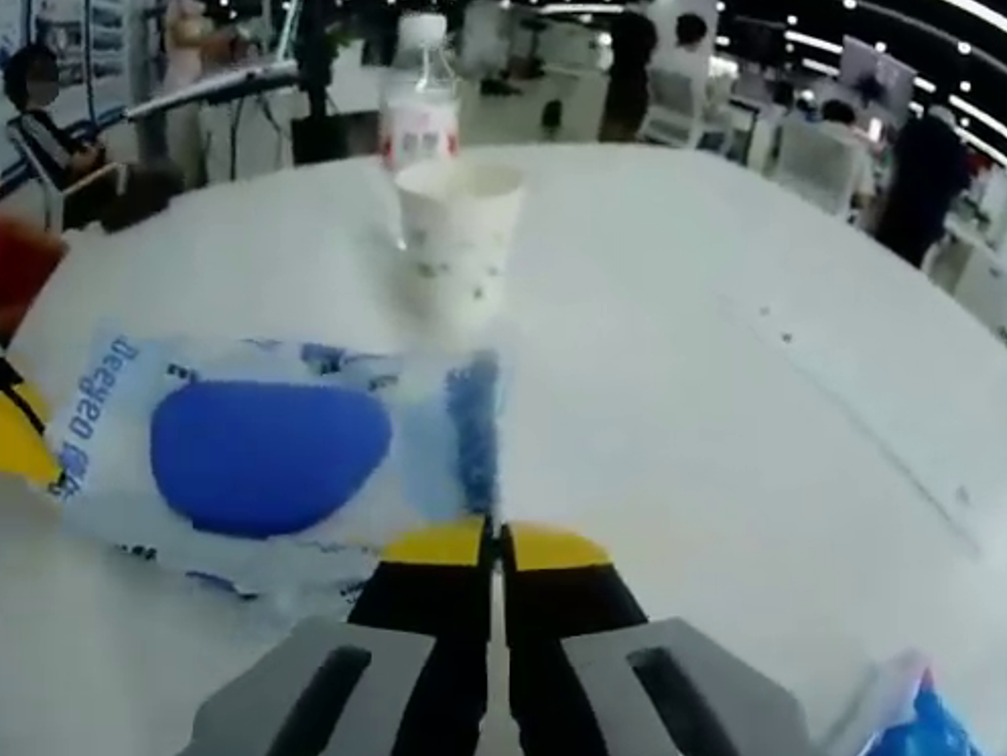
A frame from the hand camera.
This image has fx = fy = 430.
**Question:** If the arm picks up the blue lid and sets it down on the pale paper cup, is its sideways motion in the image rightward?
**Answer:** yes

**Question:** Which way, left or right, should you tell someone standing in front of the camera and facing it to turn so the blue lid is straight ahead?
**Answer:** right

